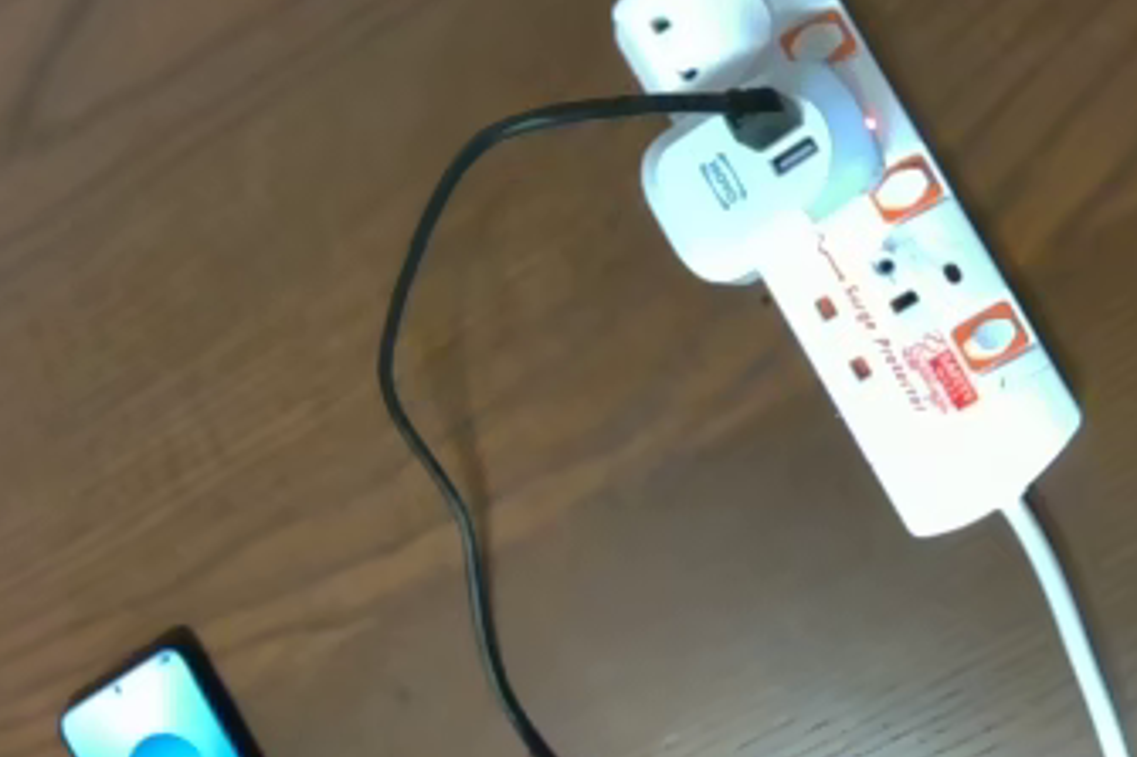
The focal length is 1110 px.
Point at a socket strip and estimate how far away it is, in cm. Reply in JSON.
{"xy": [897, 300], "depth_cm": 34.7}
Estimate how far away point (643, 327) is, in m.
0.394
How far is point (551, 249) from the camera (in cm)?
40.0
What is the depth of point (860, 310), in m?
0.351
